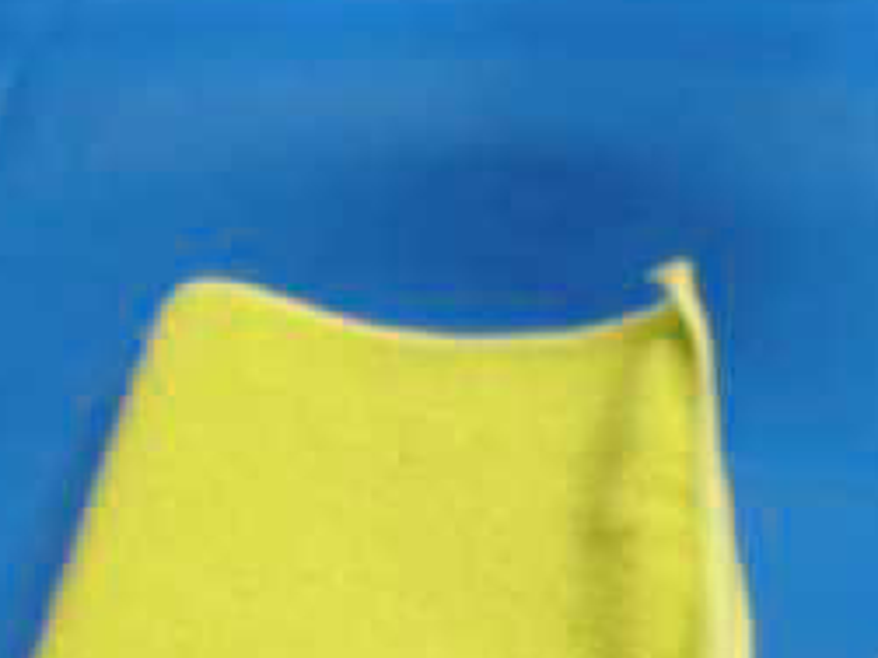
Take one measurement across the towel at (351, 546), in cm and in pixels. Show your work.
Physical size ≈ 14.6 cm
Edges: (75, 546), (736, 546)
Size in pixels = 736 - 75 = 661 px
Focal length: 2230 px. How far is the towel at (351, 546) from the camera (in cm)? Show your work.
Distance from the camera = focal length · physical size / size in pixels = 2230 · 14.6 / 661 = 49.3 cm
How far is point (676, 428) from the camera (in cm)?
50.5
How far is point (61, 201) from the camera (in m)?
0.610
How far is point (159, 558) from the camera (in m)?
0.489
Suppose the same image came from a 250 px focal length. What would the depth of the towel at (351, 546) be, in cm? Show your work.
Distance from the camera = focal length · physical size / size in pixels = 250 · 14.6 / 661 = 5.5 cm
